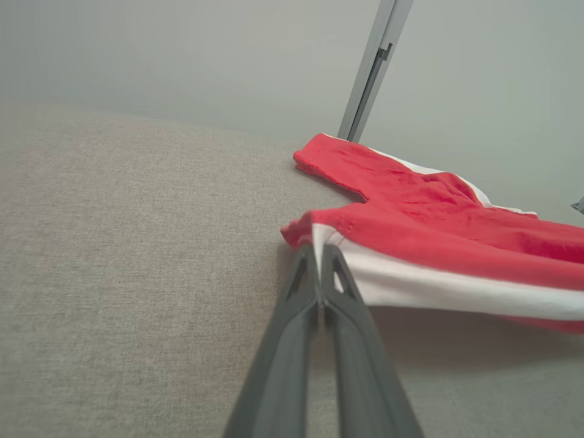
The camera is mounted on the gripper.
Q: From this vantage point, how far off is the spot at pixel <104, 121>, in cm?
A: About 35.0 centimetres.
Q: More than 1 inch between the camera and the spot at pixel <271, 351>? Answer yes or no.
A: Yes.
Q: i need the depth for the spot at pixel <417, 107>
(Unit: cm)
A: About 73.2 centimetres.
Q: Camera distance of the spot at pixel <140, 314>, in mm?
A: About 165 millimetres.
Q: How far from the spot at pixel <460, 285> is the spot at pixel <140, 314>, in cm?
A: About 16.0 centimetres.
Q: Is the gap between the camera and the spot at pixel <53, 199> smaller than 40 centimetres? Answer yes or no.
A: Yes.
